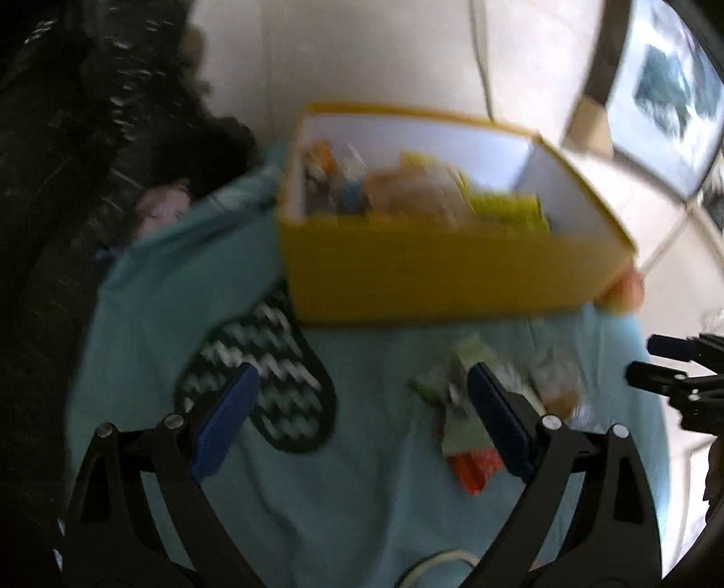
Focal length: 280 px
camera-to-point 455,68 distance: 270 millimeters
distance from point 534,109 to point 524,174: 115 millimeters
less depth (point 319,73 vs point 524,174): point 319,73
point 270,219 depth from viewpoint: 301 millimeters
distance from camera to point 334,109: 277 millimeters
